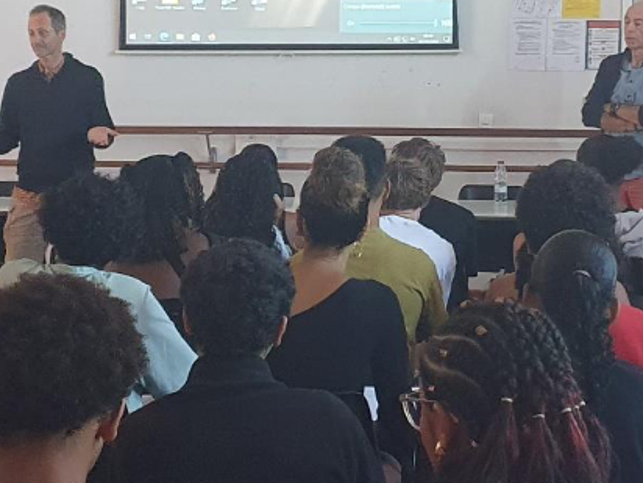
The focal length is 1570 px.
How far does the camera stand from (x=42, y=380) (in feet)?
5.77

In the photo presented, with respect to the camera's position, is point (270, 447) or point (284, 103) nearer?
point (270, 447)

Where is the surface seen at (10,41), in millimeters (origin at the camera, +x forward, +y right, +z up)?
(8674, -1728, 1108)

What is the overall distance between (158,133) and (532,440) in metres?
7.06

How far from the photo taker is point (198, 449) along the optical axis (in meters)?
2.43

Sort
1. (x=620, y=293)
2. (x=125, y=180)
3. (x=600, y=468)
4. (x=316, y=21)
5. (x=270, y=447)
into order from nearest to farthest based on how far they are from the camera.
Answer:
(x=600, y=468), (x=270, y=447), (x=620, y=293), (x=125, y=180), (x=316, y=21)

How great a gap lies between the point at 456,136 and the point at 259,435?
6.22m

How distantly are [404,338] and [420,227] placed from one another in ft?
4.08

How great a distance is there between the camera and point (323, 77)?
8.62 m

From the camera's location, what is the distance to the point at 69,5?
8649mm

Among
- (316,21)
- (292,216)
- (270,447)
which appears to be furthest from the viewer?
(316,21)

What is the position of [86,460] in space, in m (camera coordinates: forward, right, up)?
(1.81, -0.27, -0.25)

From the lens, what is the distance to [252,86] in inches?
341

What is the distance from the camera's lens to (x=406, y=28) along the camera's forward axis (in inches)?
337

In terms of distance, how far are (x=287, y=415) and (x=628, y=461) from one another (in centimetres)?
57

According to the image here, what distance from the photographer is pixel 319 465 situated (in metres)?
2.45

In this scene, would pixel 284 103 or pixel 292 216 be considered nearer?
pixel 292 216

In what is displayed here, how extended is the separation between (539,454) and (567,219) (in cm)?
218

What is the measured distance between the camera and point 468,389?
1755 millimetres

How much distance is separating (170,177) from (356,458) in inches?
76.7

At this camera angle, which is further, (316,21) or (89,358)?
(316,21)

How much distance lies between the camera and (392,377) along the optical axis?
3481 millimetres

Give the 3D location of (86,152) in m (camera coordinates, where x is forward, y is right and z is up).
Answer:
(6.98, -1.05, 0.40)
